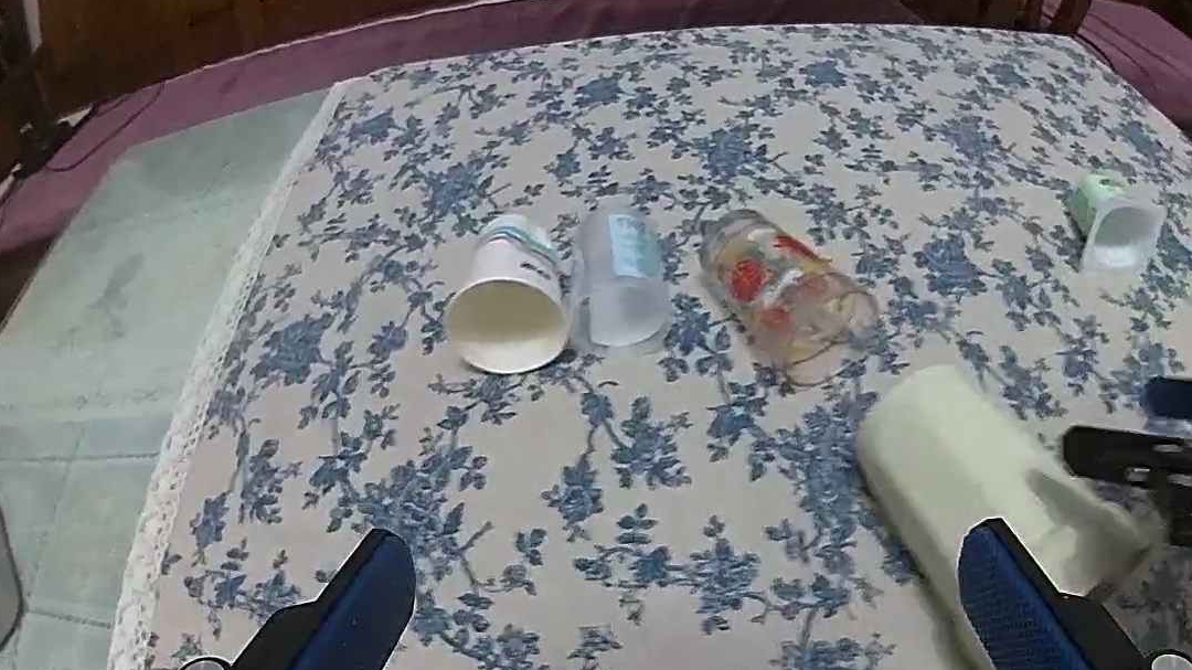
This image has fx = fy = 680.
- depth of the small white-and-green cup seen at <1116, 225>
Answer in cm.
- Somewhere near 43.0 cm.
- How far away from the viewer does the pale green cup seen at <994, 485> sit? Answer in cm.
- 25.6 cm from the camera.
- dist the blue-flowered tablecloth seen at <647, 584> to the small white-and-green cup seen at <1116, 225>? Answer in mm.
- Close to 413 mm.
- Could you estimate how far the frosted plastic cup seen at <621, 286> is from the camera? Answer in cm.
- About 37.8 cm from the camera.
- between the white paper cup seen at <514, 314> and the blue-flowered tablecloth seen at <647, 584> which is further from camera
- It's the white paper cup.
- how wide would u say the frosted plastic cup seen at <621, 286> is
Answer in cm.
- My estimate is 5.2 cm.
